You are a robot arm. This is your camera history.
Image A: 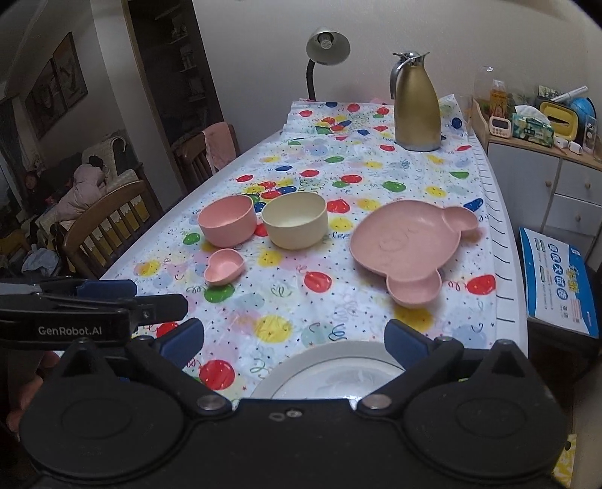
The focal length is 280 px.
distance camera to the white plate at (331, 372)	27.0 centimeters
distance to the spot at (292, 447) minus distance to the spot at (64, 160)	-211.6 centimeters
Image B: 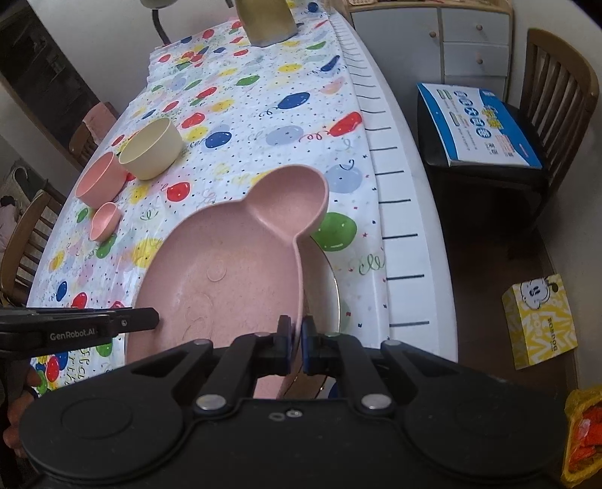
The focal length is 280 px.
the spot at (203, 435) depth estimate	4.5 centimeters
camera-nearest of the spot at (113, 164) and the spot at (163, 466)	the spot at (163, 466)
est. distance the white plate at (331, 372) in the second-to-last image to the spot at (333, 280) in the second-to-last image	14.7 centimeters
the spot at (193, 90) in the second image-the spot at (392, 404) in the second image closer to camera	the spot at (392, 404) in the second image
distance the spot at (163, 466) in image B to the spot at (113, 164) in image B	50.4 centimeters
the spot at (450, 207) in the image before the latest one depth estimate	41.9 centimeters
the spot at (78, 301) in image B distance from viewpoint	32.4 centimeters
